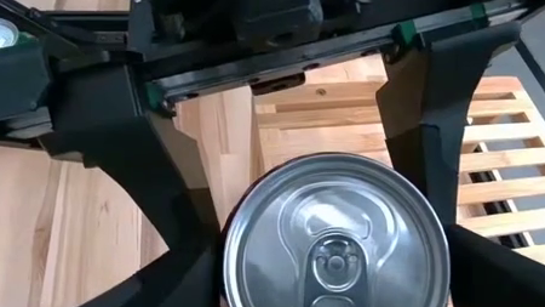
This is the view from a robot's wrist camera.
1. Distance, point [148, 237] to point [63, 121]? (in cm) Number only.
33
2. Point [336, 171] — depth? (in cm) Number only.
10
3. Estimate the camera's range to point [336, 132]. (in cm) Number only.
30
4. How far back from the lens is point [373, 266]? (in cm) Number only.
9
5. Tell me how far it is between point [336, 171] and point [336, 132]. (in cm) Number only.
21
